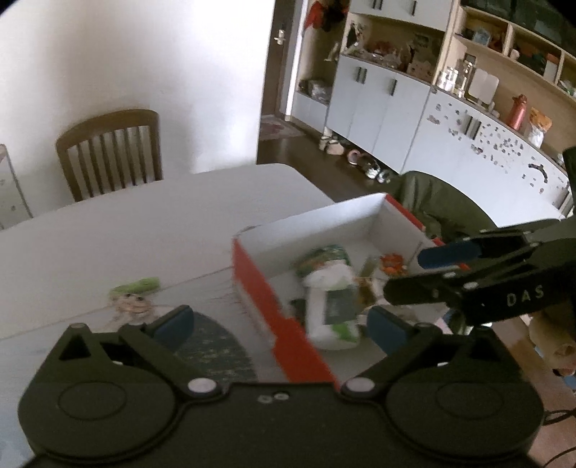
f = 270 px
camera-to-pixel (x=367, y=346) distance = 33.1 centimetres
depth reading for pixel (x=256, y=238) = 32.4 centimetres
pixel (x=176, y=363) distance to camera = 6.6 centimetres
